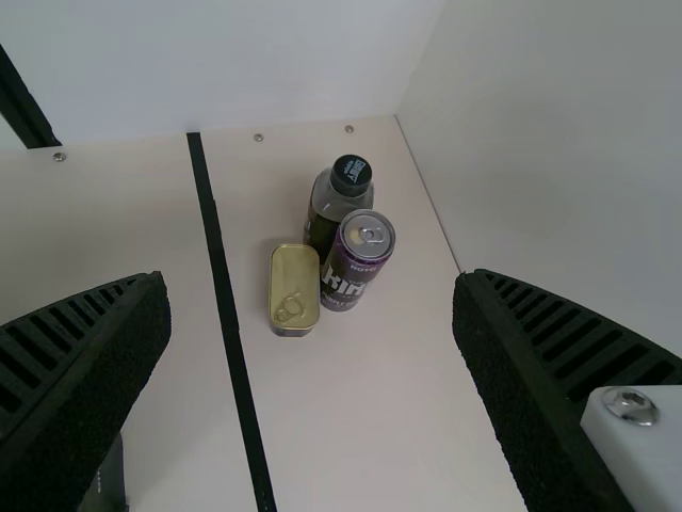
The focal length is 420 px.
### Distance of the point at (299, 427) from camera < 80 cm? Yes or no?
Yes.

